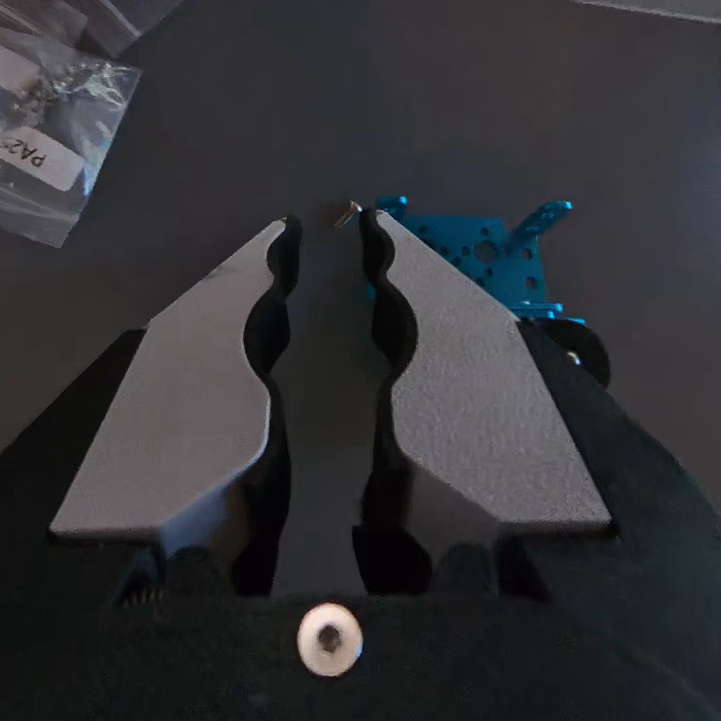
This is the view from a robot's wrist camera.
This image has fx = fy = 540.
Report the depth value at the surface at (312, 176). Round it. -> Around 16 centimetres.
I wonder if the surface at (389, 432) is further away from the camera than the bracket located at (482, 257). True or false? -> false
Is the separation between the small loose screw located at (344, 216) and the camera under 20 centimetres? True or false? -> true
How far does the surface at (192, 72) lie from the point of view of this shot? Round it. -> Around 14 centimetres.
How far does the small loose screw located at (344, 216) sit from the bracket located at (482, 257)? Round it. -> 5 centimetres or so.
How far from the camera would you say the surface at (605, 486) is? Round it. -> Roughly 7 centimetres from the viewpoint.
